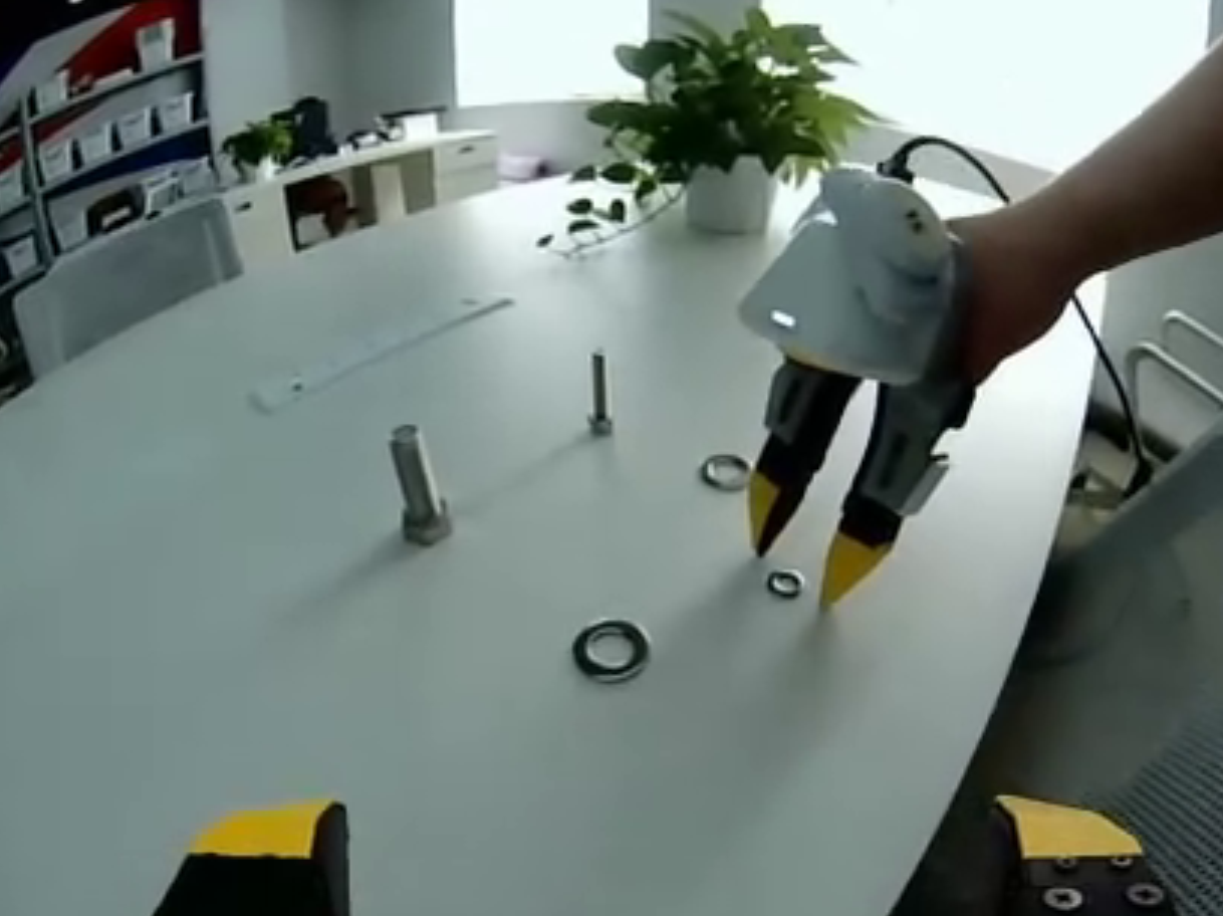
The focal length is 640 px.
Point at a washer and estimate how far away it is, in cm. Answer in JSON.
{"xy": [622, 628], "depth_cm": 30.4}
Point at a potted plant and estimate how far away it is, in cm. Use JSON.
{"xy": [736, 116], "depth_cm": 73.7}
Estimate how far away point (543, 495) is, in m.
0.39
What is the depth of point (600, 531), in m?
0.36
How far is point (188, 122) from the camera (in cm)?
306.2
